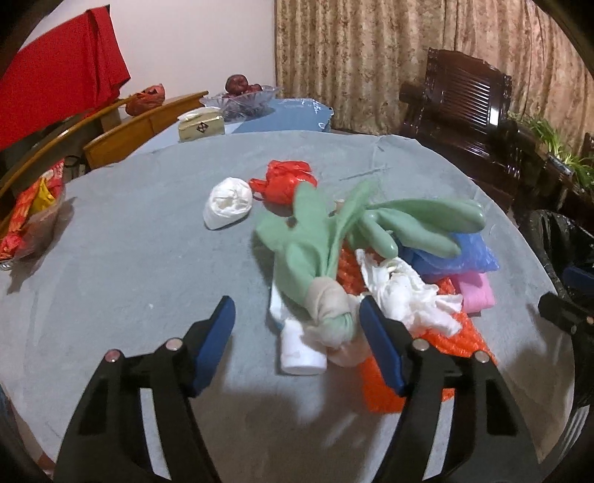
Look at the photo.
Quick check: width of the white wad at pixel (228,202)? 6.0 cm
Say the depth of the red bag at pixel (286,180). 24.3 cm
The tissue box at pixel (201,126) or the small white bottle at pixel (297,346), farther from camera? the tissue box
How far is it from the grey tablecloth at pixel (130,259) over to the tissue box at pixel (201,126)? 40.1 cm
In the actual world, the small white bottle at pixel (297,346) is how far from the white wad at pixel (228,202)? 17.1 cm
